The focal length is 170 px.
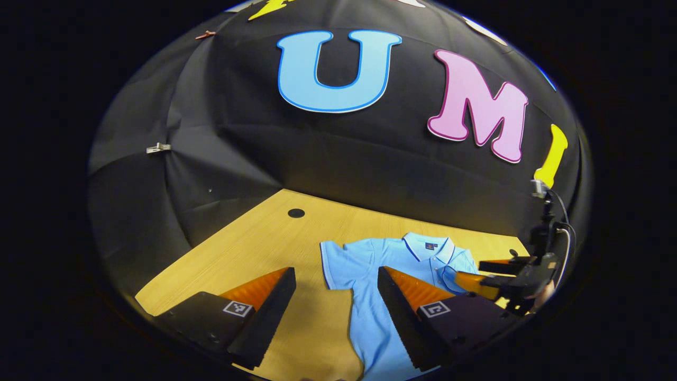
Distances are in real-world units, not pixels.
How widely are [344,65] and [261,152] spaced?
388 millimetres

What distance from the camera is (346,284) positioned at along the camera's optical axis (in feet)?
0.917

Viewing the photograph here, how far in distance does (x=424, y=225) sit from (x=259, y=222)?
49.5 centimetres

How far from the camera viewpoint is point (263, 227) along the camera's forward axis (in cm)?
40.5

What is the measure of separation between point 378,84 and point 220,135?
535 mm

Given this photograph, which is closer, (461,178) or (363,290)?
(363,290)

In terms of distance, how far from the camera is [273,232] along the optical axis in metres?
0.395

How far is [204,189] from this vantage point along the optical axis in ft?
1.592

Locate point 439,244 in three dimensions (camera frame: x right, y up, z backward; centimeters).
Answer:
(29.3, -17.1, -43.7)

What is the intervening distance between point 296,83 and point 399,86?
25.0cm

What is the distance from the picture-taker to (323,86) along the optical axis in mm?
329

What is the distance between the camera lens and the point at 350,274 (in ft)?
1.006

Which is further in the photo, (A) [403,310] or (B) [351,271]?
(B) [351,271]

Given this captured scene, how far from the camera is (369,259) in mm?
360

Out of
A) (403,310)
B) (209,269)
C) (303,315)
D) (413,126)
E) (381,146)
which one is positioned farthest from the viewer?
(381,146)

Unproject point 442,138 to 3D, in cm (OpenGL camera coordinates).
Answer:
(24.3, 15.2, -34.4)

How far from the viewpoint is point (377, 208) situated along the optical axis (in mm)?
545

